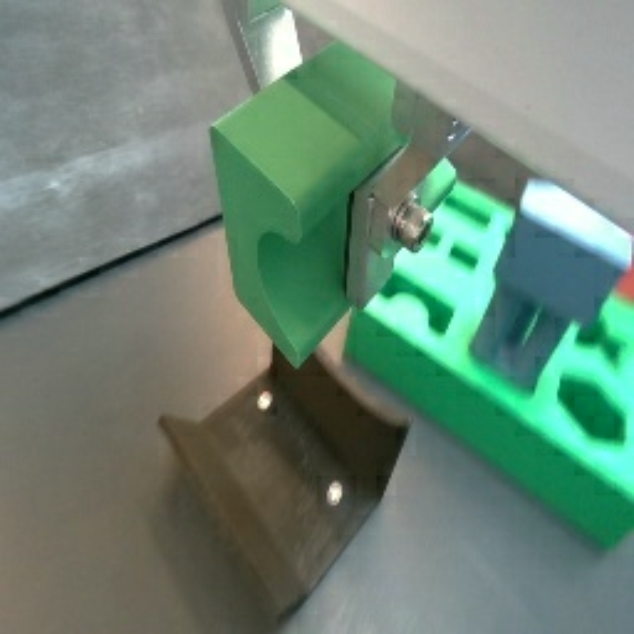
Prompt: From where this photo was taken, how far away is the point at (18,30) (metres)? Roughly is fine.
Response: 0.35 m.

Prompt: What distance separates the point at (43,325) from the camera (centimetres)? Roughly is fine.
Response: 33 cm.

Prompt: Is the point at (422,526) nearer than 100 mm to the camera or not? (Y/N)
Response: N.

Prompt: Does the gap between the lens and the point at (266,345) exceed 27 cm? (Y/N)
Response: Y.

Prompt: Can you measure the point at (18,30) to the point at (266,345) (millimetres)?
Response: 309 mm.

